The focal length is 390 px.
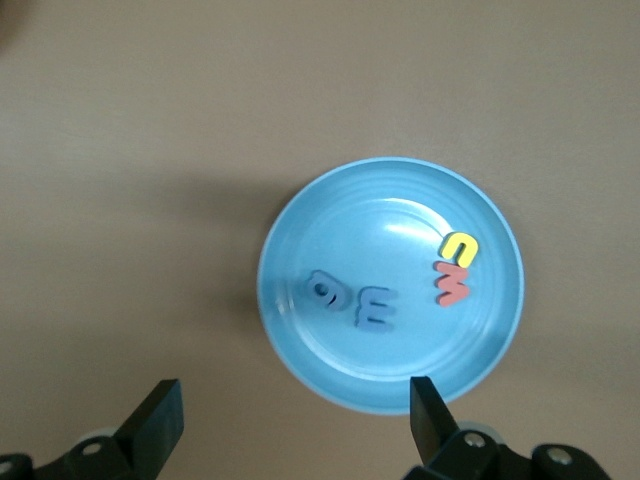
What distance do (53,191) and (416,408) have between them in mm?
339

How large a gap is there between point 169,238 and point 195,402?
14.6 centimetres

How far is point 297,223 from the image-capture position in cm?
29.6

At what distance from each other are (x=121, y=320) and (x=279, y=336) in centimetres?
14.5

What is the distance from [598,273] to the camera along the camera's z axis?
29.2 centimetres

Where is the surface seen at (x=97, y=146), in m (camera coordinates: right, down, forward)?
(-0.186, -0.079, 0.318)

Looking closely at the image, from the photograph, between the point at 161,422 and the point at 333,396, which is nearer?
the point at 161,422

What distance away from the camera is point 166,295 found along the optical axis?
32.9cm

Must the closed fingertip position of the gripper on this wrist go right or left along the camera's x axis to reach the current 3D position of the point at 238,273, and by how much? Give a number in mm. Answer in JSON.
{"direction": "left", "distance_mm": 58}

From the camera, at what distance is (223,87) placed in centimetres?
30.3

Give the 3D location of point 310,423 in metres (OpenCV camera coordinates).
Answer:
(-0.010, 0.156, 0.330)

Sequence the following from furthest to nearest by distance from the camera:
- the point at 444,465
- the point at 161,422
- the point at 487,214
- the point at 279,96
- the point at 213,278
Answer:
1. the point at 213,278
2. the point at 279,96
3. the point at 487,214
4. the point at 161,422
5. the point at 444,465

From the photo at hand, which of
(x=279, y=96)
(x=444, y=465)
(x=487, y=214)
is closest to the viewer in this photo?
(x=444, y=465)

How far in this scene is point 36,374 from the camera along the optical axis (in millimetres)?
349

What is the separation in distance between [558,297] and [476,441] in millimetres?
241

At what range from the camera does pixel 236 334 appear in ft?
1.073

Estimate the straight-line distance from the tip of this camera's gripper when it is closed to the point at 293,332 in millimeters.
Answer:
146

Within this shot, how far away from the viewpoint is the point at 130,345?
33.7cm

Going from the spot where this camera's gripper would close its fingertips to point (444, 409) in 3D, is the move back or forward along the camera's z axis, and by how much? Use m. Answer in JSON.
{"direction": "back", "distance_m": 0.043}

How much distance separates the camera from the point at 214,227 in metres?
0.317

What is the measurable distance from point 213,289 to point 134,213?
92 millimetres

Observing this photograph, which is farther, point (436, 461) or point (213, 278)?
point (213, 278)

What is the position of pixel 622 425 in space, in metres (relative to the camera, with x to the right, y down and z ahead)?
(0.238, 0.146, 0.304)

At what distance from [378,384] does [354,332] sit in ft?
0.147

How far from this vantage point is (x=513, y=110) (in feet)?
0.932

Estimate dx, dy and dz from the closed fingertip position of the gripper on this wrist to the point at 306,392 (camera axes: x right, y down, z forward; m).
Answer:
(-0.003, 0.068, 0.163)
